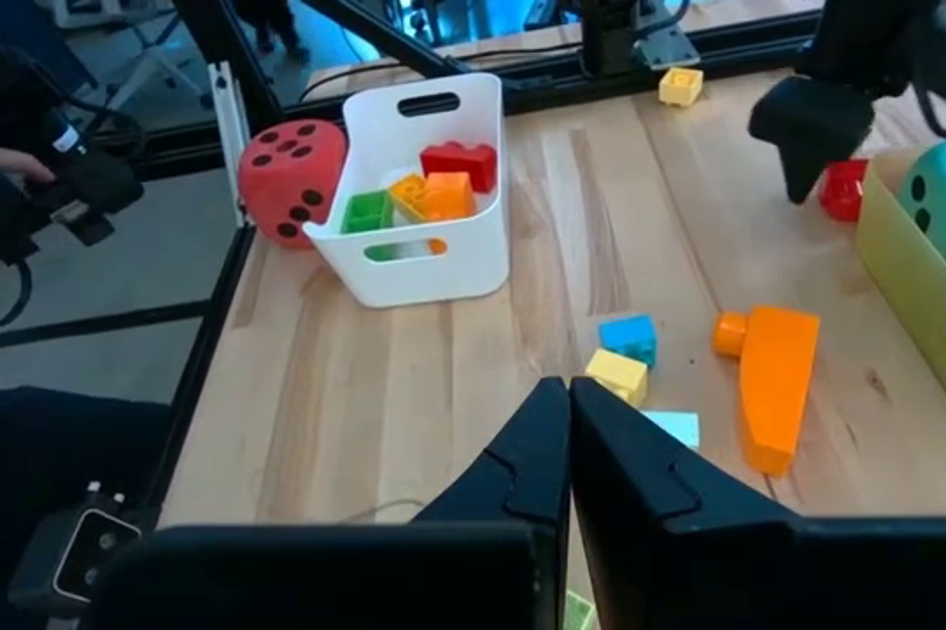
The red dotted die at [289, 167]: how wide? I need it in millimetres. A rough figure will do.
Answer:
approximately 76 mm
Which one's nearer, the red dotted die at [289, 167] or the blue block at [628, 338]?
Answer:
the blue block
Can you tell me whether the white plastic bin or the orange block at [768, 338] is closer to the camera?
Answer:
the orange block
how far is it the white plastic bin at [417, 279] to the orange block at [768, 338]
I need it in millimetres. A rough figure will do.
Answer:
approximately 236 mm
